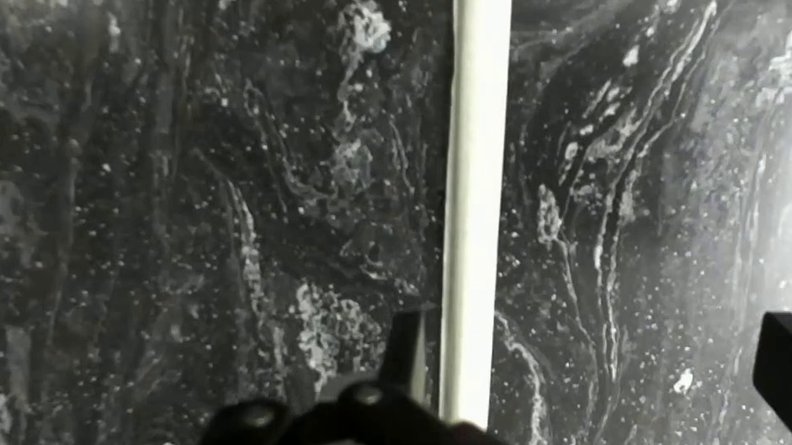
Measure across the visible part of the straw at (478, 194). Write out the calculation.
Actual size: about 1.8 cm
Edges: (446, 193), (500, 195)
Apparent size = sqrt((500 - 446)^2 + (195 - 193)^2) = 54 px
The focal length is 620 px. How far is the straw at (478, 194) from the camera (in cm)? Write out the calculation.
Distance from the camera = focal length * actual size / apparent size = 620 * 1.8 / 54 = 20.7 cm
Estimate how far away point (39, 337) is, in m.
0.229
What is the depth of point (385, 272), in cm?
21.4
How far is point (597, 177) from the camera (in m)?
0.200
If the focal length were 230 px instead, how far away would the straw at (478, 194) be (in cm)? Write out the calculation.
Distance from the camera = focal length * actual size / apparent size = 230 * 1.8 / 54 = 7.7 cm
